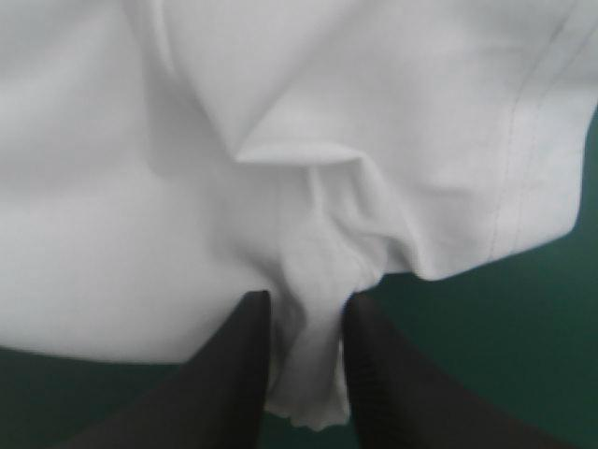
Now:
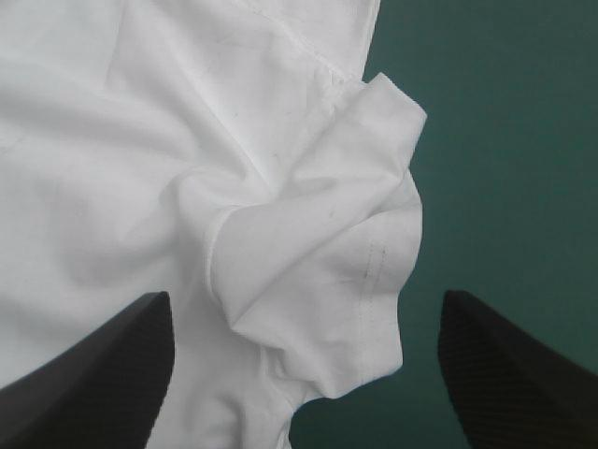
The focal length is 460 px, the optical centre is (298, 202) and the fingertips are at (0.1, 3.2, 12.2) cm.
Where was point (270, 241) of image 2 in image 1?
out of view
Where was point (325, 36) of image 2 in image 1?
out of view
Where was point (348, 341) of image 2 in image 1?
[476, 189]
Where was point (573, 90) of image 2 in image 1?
out of view
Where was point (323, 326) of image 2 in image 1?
[430, 158]
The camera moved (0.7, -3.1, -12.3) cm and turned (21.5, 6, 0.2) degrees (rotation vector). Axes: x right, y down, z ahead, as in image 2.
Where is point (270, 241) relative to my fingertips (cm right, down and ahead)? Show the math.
Match in image 1: out of view, so can't triangulate
Estimated depth ≈ 20.9 cm
Right of the camera = (x - centre x) × depth / focal length = (270 - 298) × 20.9 / 460 = -1.3 cm
Down from the camera = (y - centre y) × depth / focal length = (241 - 202) × 20.9 / 460 = 1.8 cm
Offset = (right, down, depth) - fingertips = (-1.3, 1.8, 20.9) - (0.1, 3.2, 12.2) = (-1.4, -1.4, 8.7) cm
Would closing now pinch that exact spot? no
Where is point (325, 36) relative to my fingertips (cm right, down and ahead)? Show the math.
Match in image 1: out of view, so can't triangulate
Estimated depth ≈ 27.1 cm
Right of the camera = (x - centre x) × depth / focal length = (325 - 298) × 27.1 / 460 = 1.6 cm
Down from the camera = (y - centre y) × depth / focal length = (36 - 202) × 27.1 / 460 = -9.8 cm
Offset = (right, down, depth) - fingertips = (1.6, -9.8, 27.1) - (0.1, 3.2, 12.2) = (1.5, -13.0, 14.9) cm
Would closing now pinch that exact spot? no
